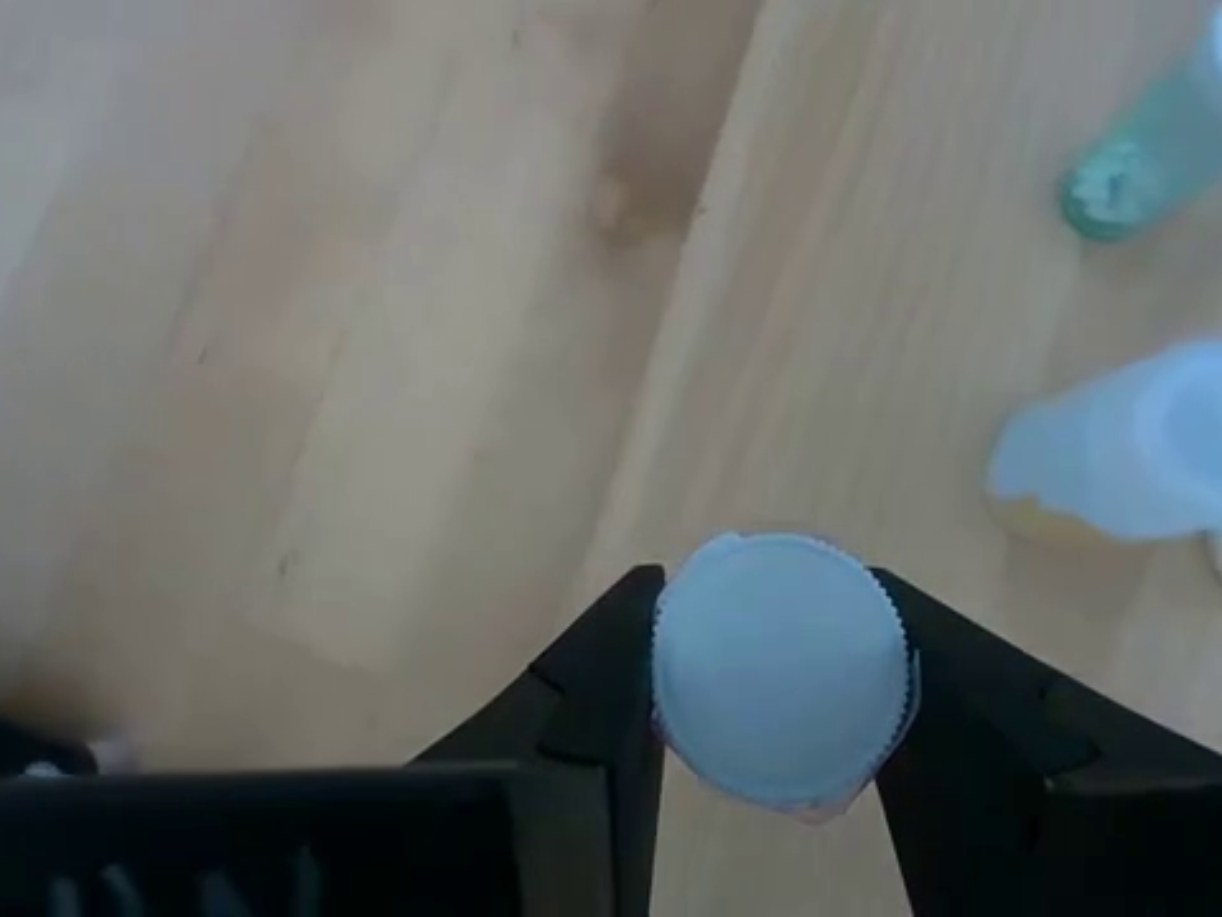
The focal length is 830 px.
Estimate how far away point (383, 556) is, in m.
0.229
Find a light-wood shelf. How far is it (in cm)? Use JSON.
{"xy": [322, 332], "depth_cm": 23.7}
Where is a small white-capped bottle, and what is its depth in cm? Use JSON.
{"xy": [780, 668], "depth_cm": 8.0}
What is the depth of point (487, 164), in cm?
24.6
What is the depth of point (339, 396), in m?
0.234
